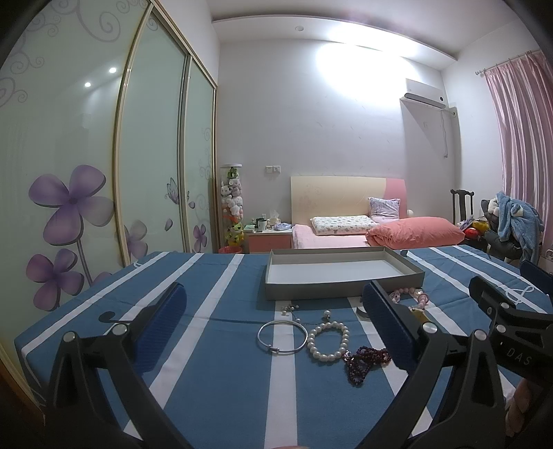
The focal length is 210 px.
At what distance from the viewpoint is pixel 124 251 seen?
0.836 m

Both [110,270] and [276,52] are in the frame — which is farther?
[276,52]

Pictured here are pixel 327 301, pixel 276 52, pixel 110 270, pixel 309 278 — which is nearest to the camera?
pixel 327 301

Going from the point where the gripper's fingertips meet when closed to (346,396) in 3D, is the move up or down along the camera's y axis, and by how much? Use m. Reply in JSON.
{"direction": "down", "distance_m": 0.140}

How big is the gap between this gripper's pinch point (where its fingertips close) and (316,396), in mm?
149

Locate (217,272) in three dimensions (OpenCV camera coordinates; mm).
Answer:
(-142, 115, 496)

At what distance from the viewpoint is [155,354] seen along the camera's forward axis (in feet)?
0.218

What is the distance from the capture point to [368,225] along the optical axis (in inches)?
77.59

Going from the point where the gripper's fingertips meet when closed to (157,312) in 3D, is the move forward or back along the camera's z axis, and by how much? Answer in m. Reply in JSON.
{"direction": "back", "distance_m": 0.054}

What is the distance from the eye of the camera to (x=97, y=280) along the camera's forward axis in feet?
2.109

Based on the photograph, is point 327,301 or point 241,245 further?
point 241,245

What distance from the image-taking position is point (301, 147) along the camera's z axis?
2346mm

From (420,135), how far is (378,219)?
57.68 inches

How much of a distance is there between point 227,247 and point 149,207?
3.910 feet

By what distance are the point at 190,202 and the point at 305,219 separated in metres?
1.274

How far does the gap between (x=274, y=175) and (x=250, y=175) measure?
28.1 centimetres

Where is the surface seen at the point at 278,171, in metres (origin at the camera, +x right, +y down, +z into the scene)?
(0.022, -0.617, 2.401)

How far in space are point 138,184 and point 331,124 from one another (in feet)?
7.108

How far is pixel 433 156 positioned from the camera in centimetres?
228.1

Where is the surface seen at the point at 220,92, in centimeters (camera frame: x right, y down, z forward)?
(-70.2, -168.5, 224.7)

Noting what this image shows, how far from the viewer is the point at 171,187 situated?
143.6 centimetres

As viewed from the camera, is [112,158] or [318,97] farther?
[318,97]

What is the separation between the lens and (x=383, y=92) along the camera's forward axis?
7.123ft

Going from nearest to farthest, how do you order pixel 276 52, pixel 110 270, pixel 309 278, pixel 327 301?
1. pixel 327 301
2. pixel 309 278
3. pixel 110 270
4. pixel 276 52

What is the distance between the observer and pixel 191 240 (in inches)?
68.80

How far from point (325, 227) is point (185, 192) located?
1298mm

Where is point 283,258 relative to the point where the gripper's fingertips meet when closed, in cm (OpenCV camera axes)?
(2.0, 5.3, 42.1)
